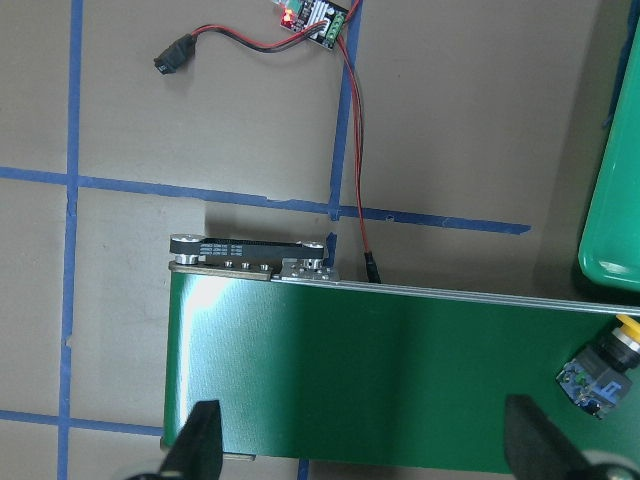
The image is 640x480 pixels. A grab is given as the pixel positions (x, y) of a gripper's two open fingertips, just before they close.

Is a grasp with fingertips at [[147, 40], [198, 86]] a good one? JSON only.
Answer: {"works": true}

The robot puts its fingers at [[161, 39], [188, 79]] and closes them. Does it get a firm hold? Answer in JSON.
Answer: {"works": true}

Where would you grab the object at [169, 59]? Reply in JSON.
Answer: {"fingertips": [[163, 39], [195, 73]]}

